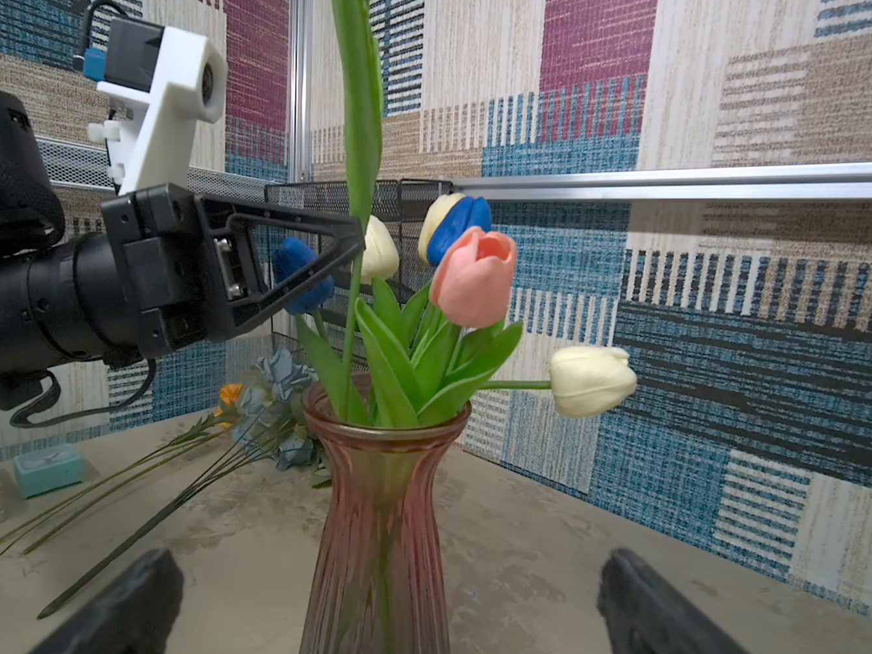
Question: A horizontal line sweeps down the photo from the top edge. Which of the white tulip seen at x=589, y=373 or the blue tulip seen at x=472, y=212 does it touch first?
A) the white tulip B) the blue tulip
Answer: B

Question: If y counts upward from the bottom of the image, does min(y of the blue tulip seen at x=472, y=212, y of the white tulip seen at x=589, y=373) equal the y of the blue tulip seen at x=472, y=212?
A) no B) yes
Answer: A

